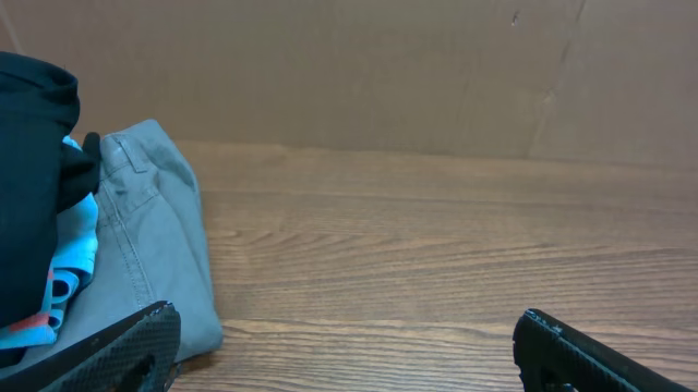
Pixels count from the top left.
how much to nudge the hand left or right for the grey garment at (x=147, y=240)
154mm to the left

How far ahead along the tool axis is the grey garment at (x=147, y=240) from the TCP?
156mm

